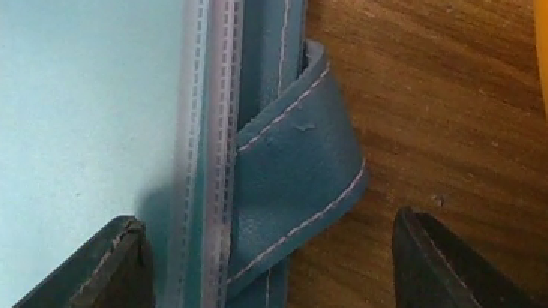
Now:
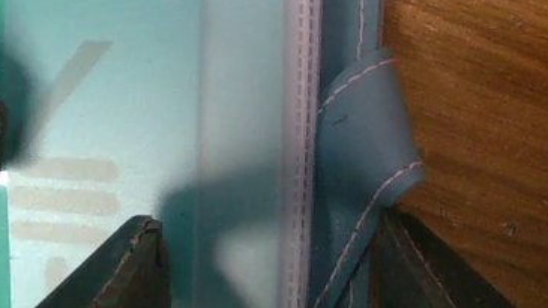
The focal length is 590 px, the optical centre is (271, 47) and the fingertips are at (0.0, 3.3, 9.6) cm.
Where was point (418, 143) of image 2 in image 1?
[355, 124]
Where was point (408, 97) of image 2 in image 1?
[347, 79]
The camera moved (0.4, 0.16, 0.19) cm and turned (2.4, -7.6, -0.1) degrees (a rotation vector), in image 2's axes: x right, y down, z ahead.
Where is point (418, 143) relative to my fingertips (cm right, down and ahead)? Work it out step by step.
Match in image 1: (355, 124)
Lens distortion: small
Without the rotation = (355, 124) rotated by (-2.4, 7.6, 0.1) degrees = (438, 152)
Disparity in x = 438 - 418 = 20 px
Pixels from centre = 438 - 271 = 167 px
Depth = (focal length * move right - pixels from centre * move ahead) / disparity = (590 * 0.4 - 167 * 0.19) / 20 = (236 - 31.73) / 20 = 204.27 / 20 = 10.2 cm
Right of the camera = (x - centre x) * depth / focal length = (418 - 271) * 10.2 / 590 = 2.5 cm
Down from the camera = (y - centre y) * depth / focal length = (143 - 47) * 10.2 / 590 = 1.7 cm
Offset = (right, down, depth) - fingertips = (2.5, 1.7, 10.2) - (0.0, 3.3, 9.6) = (2.5, -1.6, 0.6) cm
Would the fingertips close on that exact spot? maybe
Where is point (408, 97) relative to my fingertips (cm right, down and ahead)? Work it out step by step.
Match in image 1: (347, 79)
Lens distortion: small
Without the rotation = (347, 79) rotated by (-2.4, 7.6, 0.1) degrees = (429, 105)
Disparity in x = 429 - 408 = 21 px
Pixels from centre = 429 - 271 = 158 px
Depth = (focal length * move right - pixels from centre * move ahead) / disparity = (590 * 0.4 - 158 * 0.19) / 21 = (236 - 30.02) / 21 = 205.98 / 21 = 9.8 cm
Right of the camera = (x - centre x) * depth / focal length = (408 - 271) * 9.8 / 590 = 2.3 cm
Down from the camera = (y - centre y) * depth / focal length = (97 - 47) * 9.8 / 590 = 0.8 cm
Offset = (right, down, depth) - fingertips = (2.3, 0.8, 9.8) - (0.0, 3.3, 9.6) = (2.3, -2.5, 0.2) cm
Would the fingertips close on that exact spot? no
